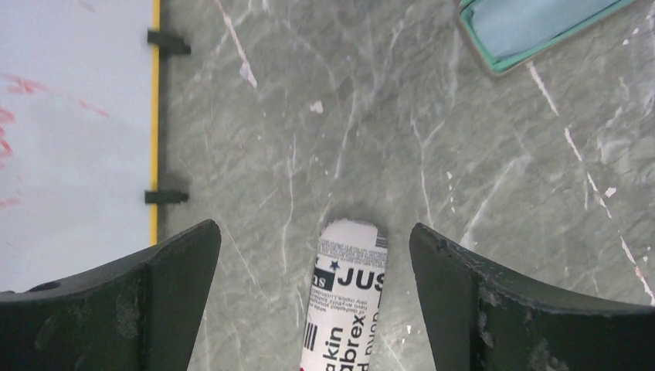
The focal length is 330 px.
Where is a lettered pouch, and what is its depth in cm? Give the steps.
Pixel: (345, 301)
Opposite edges: (310, 292), (378, 303)
Size in the image = √((378 − 310)² + (303 − 292)²) = 69 px
Physical size ≈ 5.9 cm
Depth = focal length × physical size ÷ size in the image = 330 × 5.9 ÷ 69 = 28.2 cm
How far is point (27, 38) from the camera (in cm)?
25.4
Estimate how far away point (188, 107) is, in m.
0.340
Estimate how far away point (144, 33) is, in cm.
31.0
